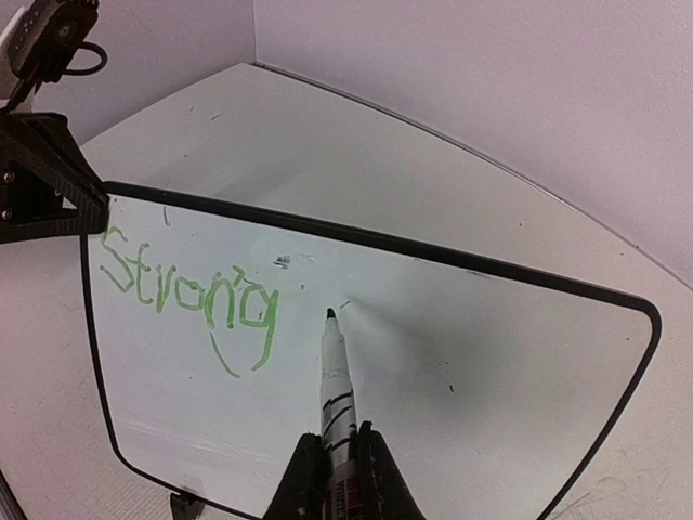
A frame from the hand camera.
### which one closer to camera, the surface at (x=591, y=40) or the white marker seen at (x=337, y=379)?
The white marker seen at (x=337, y=379).

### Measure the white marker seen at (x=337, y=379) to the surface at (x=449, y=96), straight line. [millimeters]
About 557 mm, straight-line.

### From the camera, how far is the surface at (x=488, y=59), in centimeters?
About 45.8 cm from the camera.

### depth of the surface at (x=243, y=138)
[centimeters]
It's 52.6 cm away.

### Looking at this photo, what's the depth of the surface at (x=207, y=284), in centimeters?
The depth is 16.0 cm.

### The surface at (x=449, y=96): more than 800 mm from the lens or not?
No.

